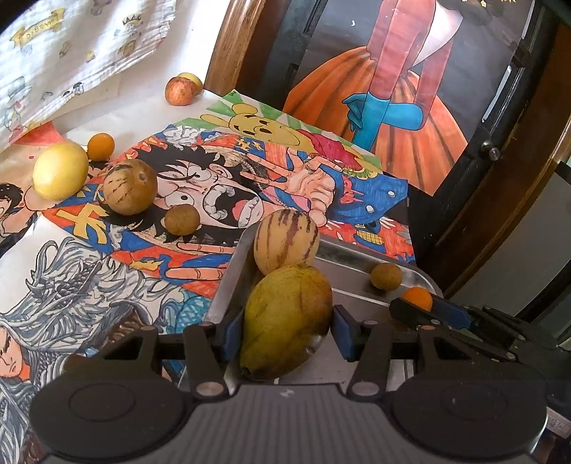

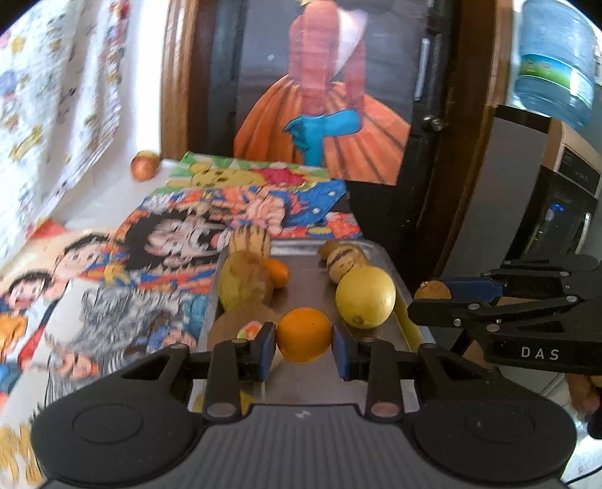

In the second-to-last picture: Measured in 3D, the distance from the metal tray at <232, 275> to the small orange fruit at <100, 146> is 21.3 cm.
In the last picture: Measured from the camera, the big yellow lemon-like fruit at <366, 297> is 22.9 cm away.
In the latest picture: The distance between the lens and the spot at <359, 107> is 79.8 cm.
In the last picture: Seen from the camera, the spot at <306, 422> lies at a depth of 5.5 cm.
